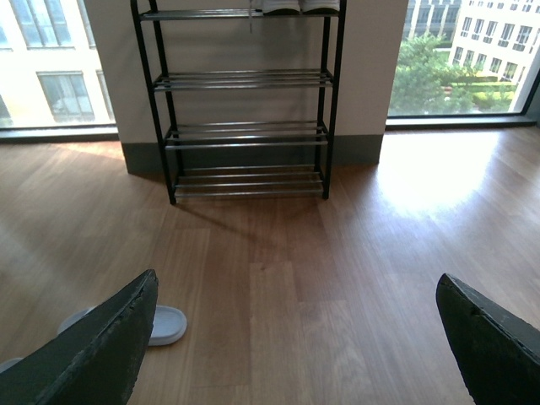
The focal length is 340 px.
[INFO] point (4,279) distance from viewpoint: 780 millimeters
[INFO] point (68,148) to point (31,223) depth separation: 451 millimeters
[INFO] point (106,82)/point (202,328) closer to camera: point (202,328)
[INFO] point (437,190) camera range: 1136 millimeters
[INFO] distance camera to point (154,345): 642 millimeters
[INFO] 3D distance between point (154,345) and point (202,328): 95 millimeters
